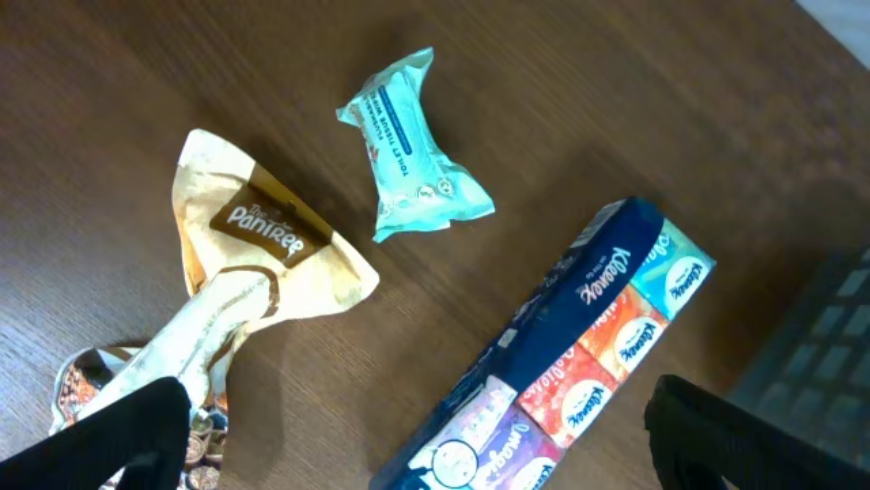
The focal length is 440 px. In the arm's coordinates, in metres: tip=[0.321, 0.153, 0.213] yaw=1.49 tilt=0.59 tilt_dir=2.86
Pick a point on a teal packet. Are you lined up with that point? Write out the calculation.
Teal packet: at (430, 192)
Going straight down, the gripper lands at: (391, 329)
Error right in the picture ~ 0.022 m
Error up in the picture ~ 0.089 m
Picture right, in the arm's axes = (cos(yaw), sin(yaw)) = (cos(1.49), sin(1.49)) = (0.081, 0.997)
Picture up, in the arm's axes = (-sin(yaw), cos(yaw)) = (-0.997, 0.081)
Move = error right * picture right + error up * picture up = 0.022 * (0.081, 0.997) + 0.089 * (-0.997, 0.081) = (-0.087, 0.029) m
New position = tip + move = (0.321, 0.153) + (-0.087, 0.029) = (0.234, 0.182) m
Distance to move = sqrt((-0.087)**2 + 0.029**2) = 0.092 m
Lined up (within 0.02 m)? 0.092 >= 0.02, so no
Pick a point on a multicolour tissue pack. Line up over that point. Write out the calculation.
Multicolour tissue pack: at (530, 395)
Going straight down, the gripper lands at: (391, 329)
Error right in the picture ~ 0.083 m
Error up in the picture ~ -0.035 m
Picture right, in the arm's axes = (cos(yaw), sin(yaw)) = (cos(1.49), sin(1.49)) = (0.081, 0.997)
Picture up, in the arm's axes = (-sin(yaw), cos(yaw)) = (-0.997, 0.081)
Move = error right * picture right + error up * picture up = 0.083 * (0.081, 0.997) + (-0.035) * (-0.997, 0.081) = (0.042, 0.080) m
New position = tip + move = (0.321, 0.153) + (0.042, 0.080) = (0.363, 0.233) m
Distance to move = sqrt(0.042**2 + 0.080**2) = 0.090 m
Lined up to begin with (within 0.02 m)? 0.090 >= 0.02, so no
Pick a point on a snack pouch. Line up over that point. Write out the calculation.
Snack pouch: at (276, 271)
Going straight down, the gripper lands at: (391, 329)
Error right in the picture ~ -0.072 m
Error up in the picture ~ 0.037 m
Picture right, in the arm's axes = (cos(yaw), sin(yaw)) = (cos(1.49), sin(1.49)) = (0.081, 0.997)
Picture up, in the arm's axes = (-sin(yaw), cos(yaw)) = (-0.997, 0.081)
Move = error right * picture right + error up * picture up = -0.072 * (0.081, 0.997) + 0.037 * (-0.997, 0.081) = (-0.043, -0.069) m
New position = tip + move = (0.321, 0.153) + (-0.043, -0.069) = (0.278, 0.084) m
Distance to move = sqrt((-0.043)**2 + (-0.069)**2) = 0.081 m
Lined up to begin with (within 0.02 m)? 0.081 >= 0.02, so no
